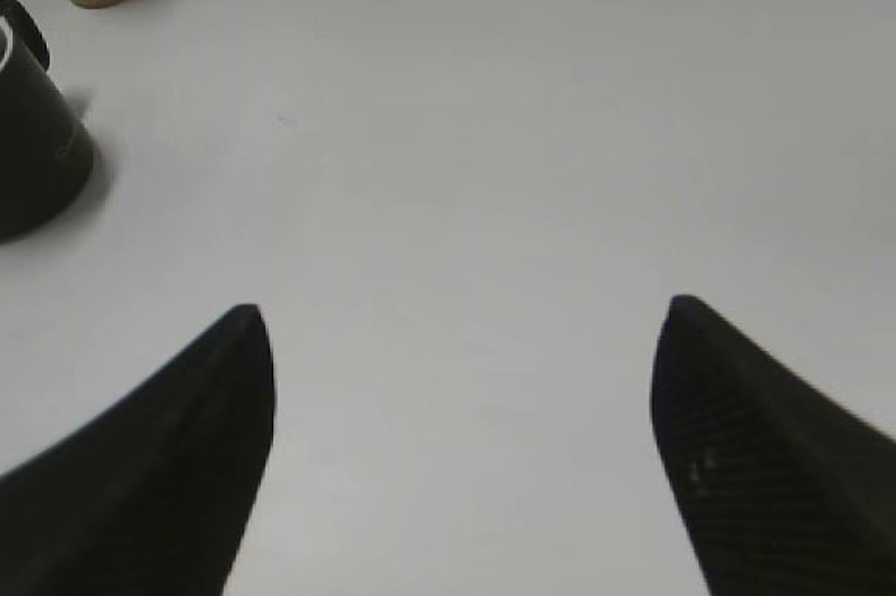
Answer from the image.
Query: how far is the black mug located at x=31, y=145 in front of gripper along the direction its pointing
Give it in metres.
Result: 0.258 m along the approach axis.
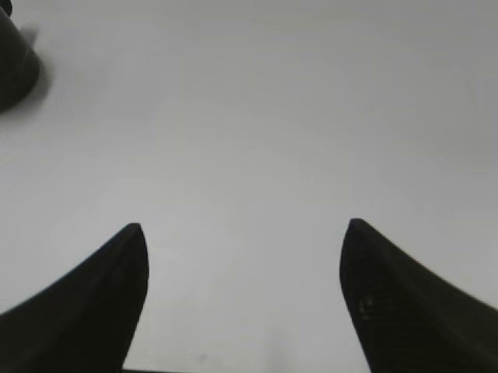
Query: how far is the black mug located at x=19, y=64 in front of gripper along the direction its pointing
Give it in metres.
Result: 0.265 m along the approach axis.
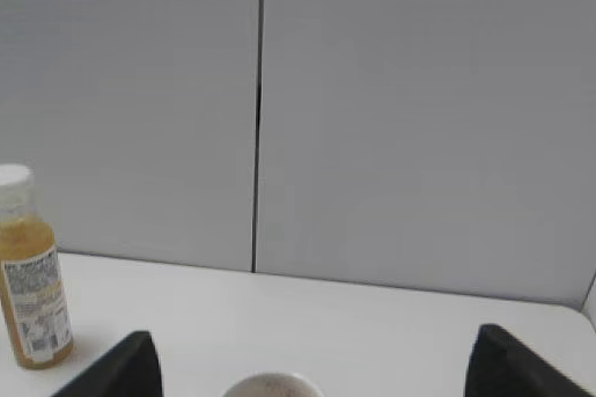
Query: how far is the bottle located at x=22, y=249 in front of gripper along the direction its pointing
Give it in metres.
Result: 0.330 m along the approach axis.
